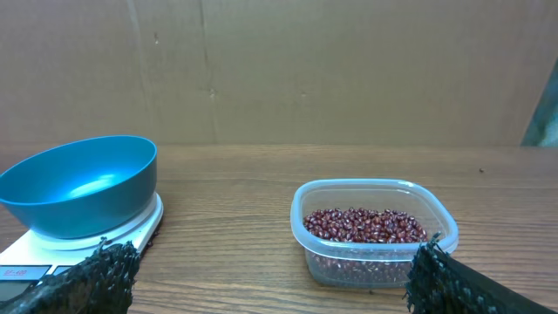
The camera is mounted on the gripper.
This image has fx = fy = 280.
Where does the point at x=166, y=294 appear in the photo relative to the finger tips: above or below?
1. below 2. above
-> 1
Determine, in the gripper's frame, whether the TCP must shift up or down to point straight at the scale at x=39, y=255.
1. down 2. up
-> 1
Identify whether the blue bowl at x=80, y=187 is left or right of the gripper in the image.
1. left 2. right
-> 1
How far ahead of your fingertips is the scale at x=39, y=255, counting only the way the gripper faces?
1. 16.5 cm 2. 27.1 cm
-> 1
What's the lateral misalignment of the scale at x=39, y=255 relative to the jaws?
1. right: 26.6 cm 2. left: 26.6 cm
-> 2
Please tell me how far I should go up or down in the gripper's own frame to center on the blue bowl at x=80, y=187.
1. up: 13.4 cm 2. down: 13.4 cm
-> 2
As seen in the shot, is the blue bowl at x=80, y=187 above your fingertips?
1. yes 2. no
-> 1
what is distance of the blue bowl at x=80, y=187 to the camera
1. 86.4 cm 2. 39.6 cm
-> 2
